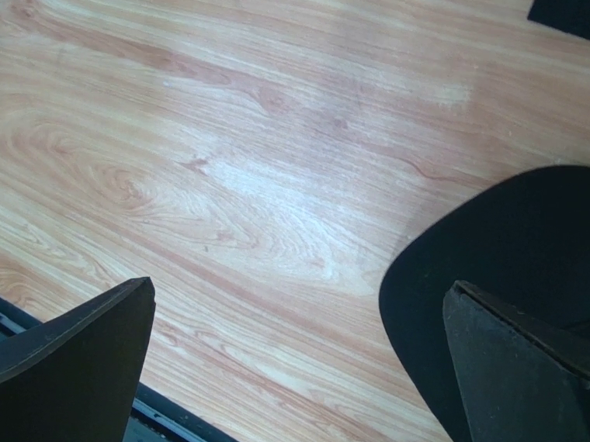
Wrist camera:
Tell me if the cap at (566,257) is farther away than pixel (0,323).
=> No.
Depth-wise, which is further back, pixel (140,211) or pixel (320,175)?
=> Pixel (140,211).
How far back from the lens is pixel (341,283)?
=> 32.4 cm.
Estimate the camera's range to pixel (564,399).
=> 8.0 cm.
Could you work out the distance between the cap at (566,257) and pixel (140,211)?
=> 29.3 cm.
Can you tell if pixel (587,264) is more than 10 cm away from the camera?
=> Yes.
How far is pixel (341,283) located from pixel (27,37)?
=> 31.8 cm.
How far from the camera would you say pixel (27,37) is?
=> 40.2 cm.
